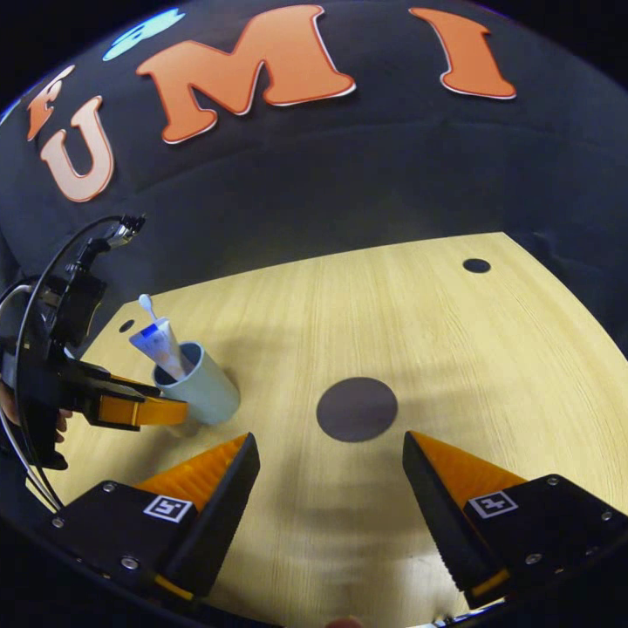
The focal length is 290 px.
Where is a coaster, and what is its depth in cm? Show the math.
Location: (356, 408)
Edges: (317, 409), (398, 409)
Size in the image = 398 - 317 = 81 px
True size ≈ 8.9 cm
Distance from the camera = focal length * true size / size in the image = 290 * 8.9 / 81 = 31.9 cm
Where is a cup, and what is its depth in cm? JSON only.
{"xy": [204, 389], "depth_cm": 30.0}
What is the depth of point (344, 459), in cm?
25.7
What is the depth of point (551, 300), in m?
0.32
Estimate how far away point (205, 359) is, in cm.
30.2
